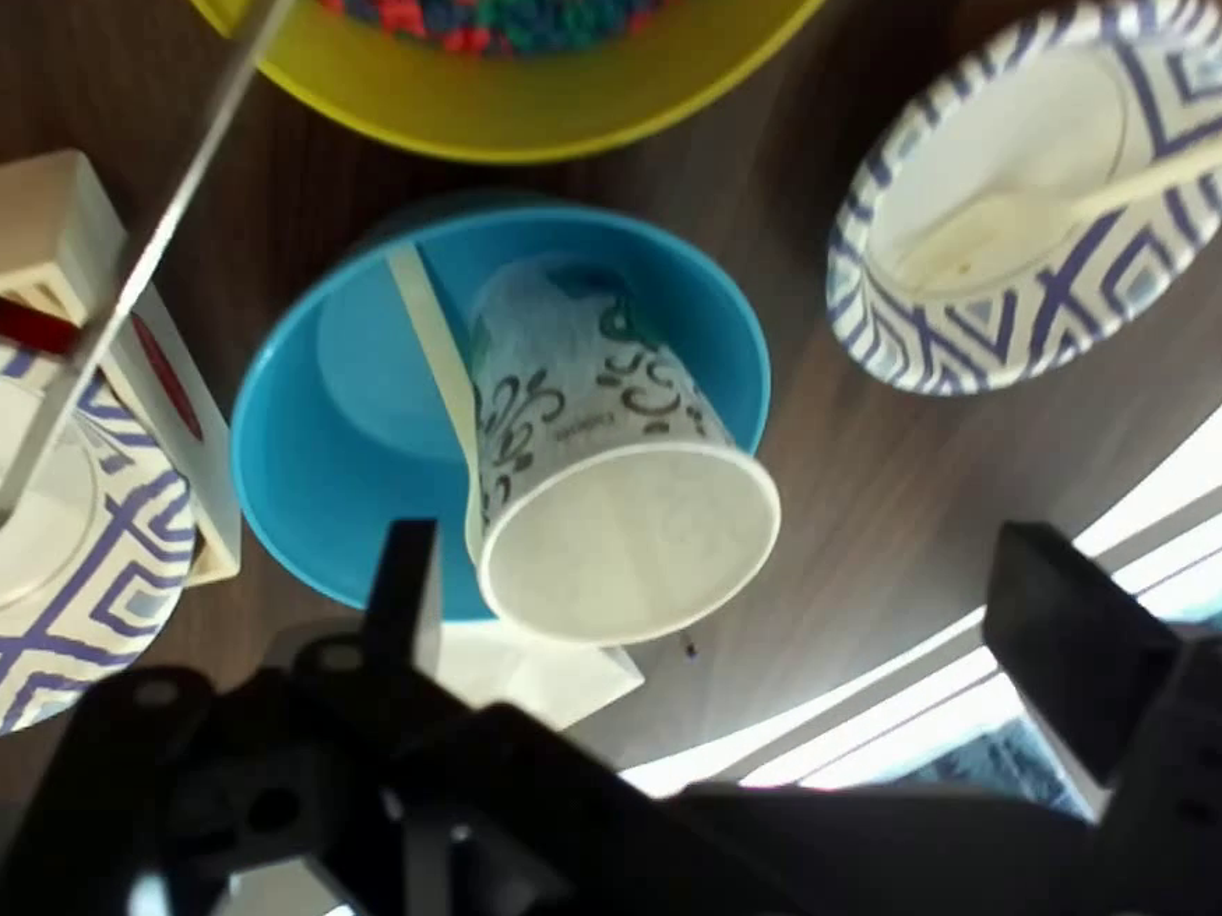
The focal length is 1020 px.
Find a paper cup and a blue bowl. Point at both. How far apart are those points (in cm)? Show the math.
Paper cup: at (627, 499), depth ~ 35.0 cm
Blue bowl: at (348, 457), depth ~ 38.2 cm
Gap across the image ~ 10.2 cm
Depth gap = 38.2 - 35.0 = 3.2 cm
Distance = sqrt(gap across the image**2 + depth gap**2) = sqrt(10.2**2 + 3.2**2) = 10.7 cm
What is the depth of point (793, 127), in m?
0.346
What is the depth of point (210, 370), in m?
0.372
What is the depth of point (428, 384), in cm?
38.2
